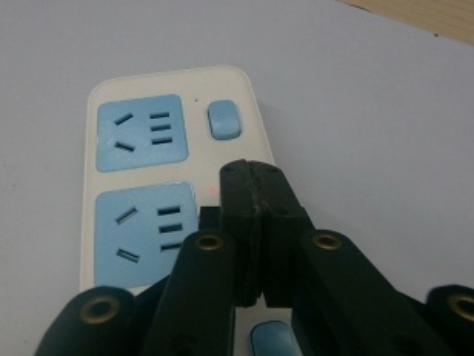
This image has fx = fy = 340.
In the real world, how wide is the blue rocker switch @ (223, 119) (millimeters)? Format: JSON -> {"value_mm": 12}
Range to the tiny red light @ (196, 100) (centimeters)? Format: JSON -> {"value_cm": 14.1}
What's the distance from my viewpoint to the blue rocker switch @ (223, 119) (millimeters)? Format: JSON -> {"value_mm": 132}
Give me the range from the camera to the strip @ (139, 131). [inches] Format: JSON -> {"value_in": 5.2}
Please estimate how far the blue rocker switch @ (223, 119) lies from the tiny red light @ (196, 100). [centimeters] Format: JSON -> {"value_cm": 1.7}
